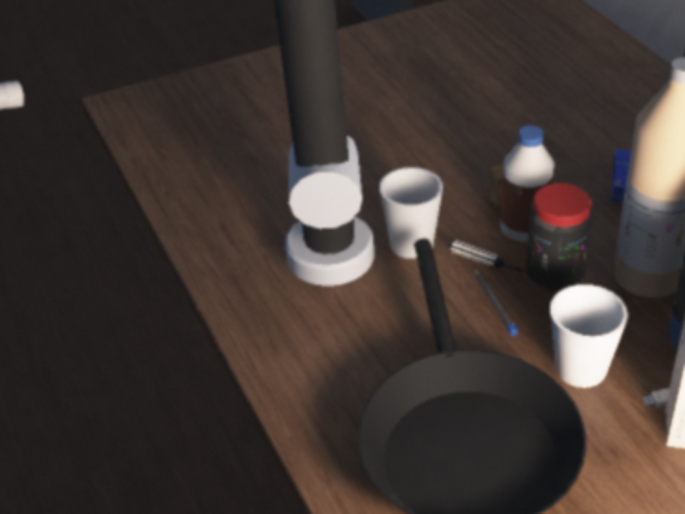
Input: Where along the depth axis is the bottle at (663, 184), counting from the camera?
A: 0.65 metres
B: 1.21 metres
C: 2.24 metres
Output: B
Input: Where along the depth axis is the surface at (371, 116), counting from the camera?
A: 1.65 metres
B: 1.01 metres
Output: A
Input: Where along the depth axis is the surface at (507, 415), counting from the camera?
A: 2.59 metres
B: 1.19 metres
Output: B
